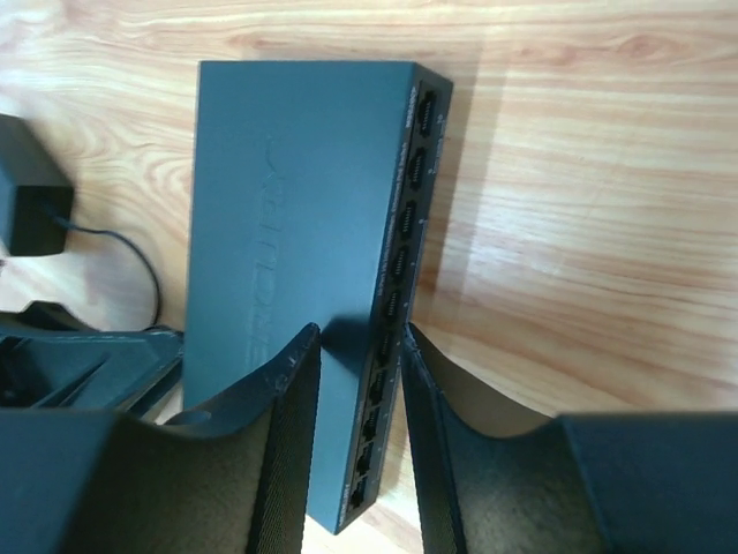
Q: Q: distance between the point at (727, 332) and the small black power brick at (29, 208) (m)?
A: 0.368 m.
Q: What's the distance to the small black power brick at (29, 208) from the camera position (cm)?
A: 29.4 cm.
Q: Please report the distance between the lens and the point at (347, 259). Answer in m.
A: 0.140 m.
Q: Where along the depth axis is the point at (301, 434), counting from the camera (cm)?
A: 10.2 cm.
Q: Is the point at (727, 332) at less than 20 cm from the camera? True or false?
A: True.
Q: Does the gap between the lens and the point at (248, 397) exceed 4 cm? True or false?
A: True.
